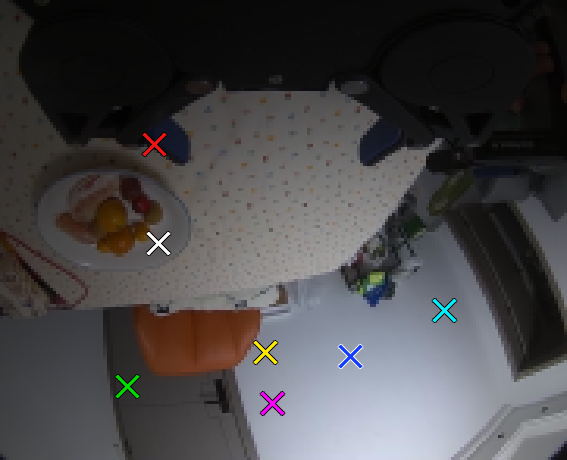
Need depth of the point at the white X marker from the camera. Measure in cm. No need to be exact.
35 centimeters.
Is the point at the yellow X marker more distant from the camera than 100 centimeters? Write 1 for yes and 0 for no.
1
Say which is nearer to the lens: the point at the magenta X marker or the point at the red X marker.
The point at the red X marker.
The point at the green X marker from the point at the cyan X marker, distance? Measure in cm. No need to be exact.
266 centimeters.
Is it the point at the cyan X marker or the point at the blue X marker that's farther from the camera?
The point at the cyan X marker.
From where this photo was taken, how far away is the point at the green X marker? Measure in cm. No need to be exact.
132 centimeters.
